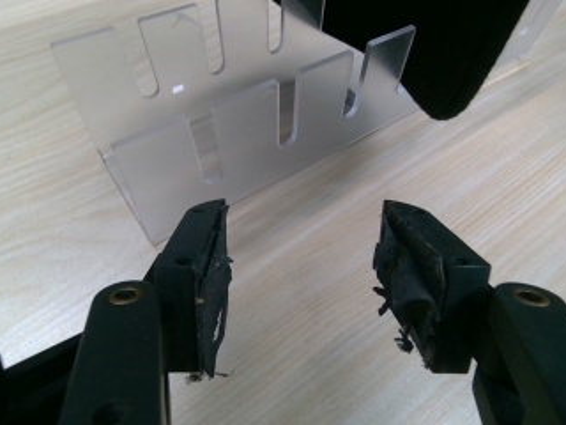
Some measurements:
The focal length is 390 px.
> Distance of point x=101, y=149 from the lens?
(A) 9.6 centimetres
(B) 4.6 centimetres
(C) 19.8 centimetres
(C) 19.8 centimetres
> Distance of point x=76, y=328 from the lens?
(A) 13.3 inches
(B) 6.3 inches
(B) 6.3 inches
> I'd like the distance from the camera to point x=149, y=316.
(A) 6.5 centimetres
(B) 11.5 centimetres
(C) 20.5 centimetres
(A) 6.5 centimetres
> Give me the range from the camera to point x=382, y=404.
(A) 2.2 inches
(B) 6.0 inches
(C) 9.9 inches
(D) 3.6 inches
(B) 6.0 inches
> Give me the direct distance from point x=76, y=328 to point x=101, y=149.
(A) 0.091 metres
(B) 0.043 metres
(A) 0.091 metres
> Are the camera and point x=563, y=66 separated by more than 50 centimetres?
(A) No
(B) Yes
(A) No
